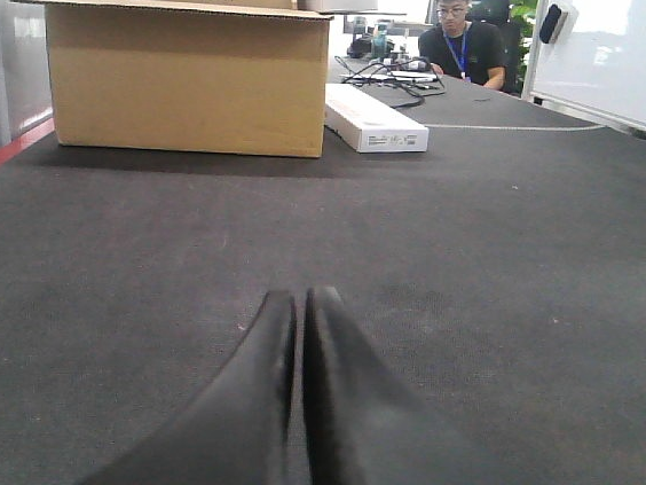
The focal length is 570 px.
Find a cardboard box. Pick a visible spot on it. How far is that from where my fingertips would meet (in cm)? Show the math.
Where the fingertips would meet: pixel (305, 326), depth ≈ 12.0 cm
Cardboard box: pixel (184, 77), depth ≈ 93.3 cm
Ahead = object depth - fingertip depth = 93.3 - 12.0 = 81.3 cm
Right of the fingertips ≈ -19.7 cm
Down from the fingertips ≈ -20.7 cm
Distance = √(ahead² + right² + down²) = √(81.3² + (-19.7)² + (-20.7)²) = 86.2 cm
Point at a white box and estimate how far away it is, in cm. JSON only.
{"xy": [376, 130], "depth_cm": 104.8}
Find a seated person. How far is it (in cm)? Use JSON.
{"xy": [459, 38], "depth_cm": 316.0}
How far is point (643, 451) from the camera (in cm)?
31.7
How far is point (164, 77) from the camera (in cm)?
93.2
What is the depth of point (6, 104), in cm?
102.9
